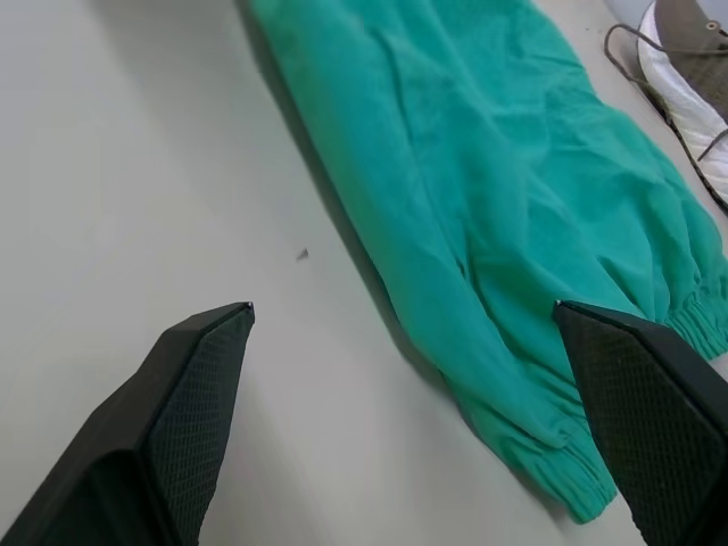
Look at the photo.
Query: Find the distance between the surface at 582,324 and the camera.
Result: 9.0 cm
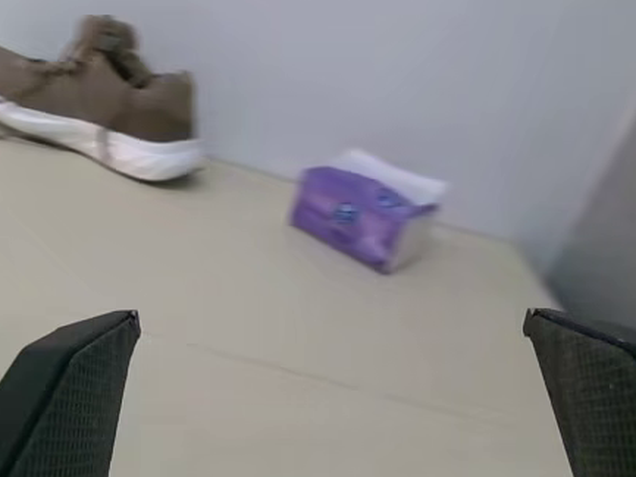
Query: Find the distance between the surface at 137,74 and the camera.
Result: 58.8 cm
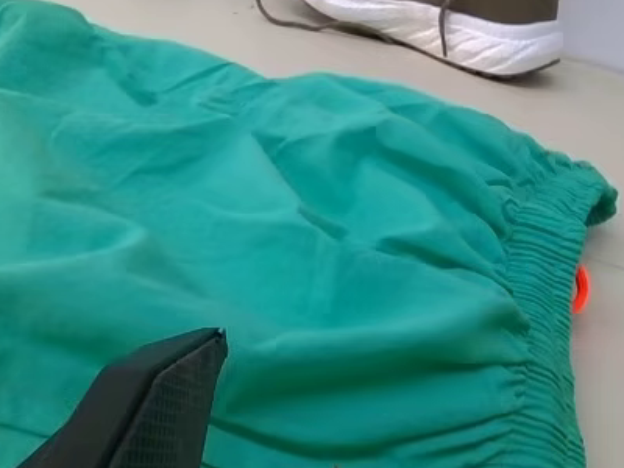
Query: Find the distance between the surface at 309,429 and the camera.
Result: 15.8 cm
